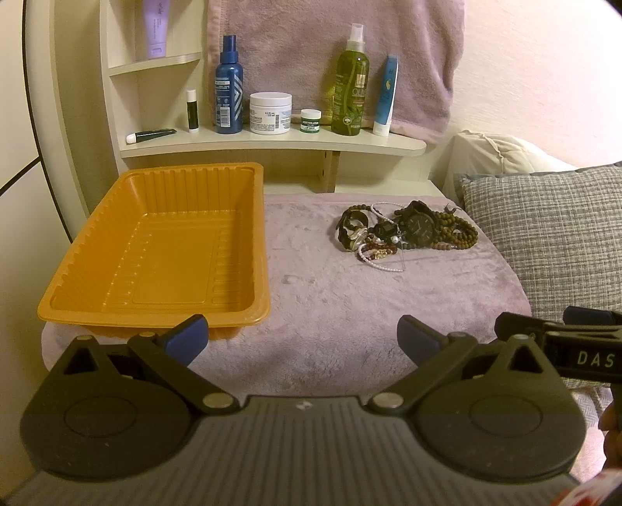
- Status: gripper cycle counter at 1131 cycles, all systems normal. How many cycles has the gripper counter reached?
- The gripper counter has reached 1131 cycles.
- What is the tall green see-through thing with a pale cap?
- A pump or spray bottle
- Give me the range from the camera to the purple blanket at pixel column 342, row 311.
- 11.1 in
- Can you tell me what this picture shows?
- A black gripper faces a surface covered in pale purple fabric, with an empty orange bin, a pile of tangled jewelry, a shelf of toiletries behind and a grey pillow to the right.
- What is the distance between the camera and the spot at pixel column 418, row 225?
- 14.3 in
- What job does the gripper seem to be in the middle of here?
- It looks like it is about to sort the tangled jewelry, perhaps into the empty bin.
